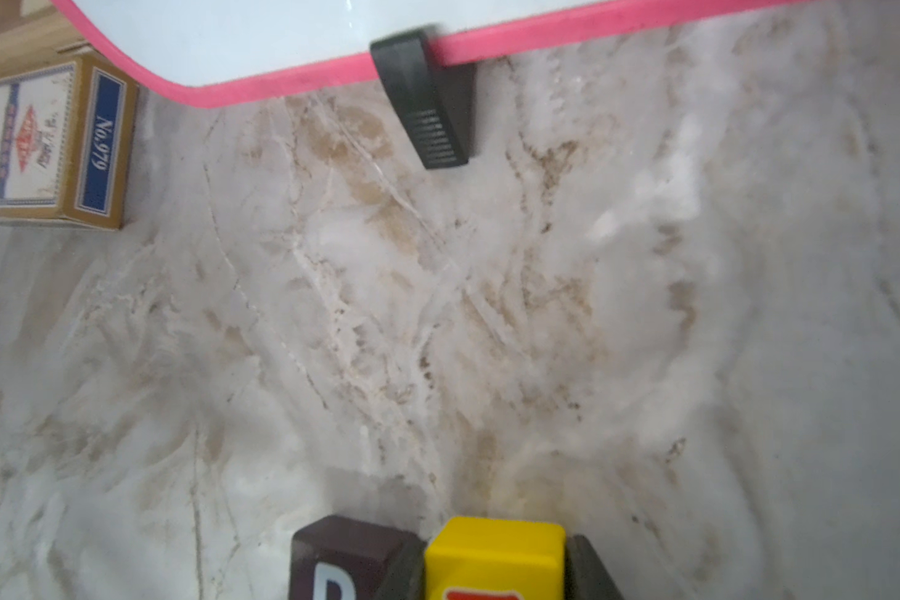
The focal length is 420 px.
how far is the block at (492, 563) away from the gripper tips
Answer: 18 mm
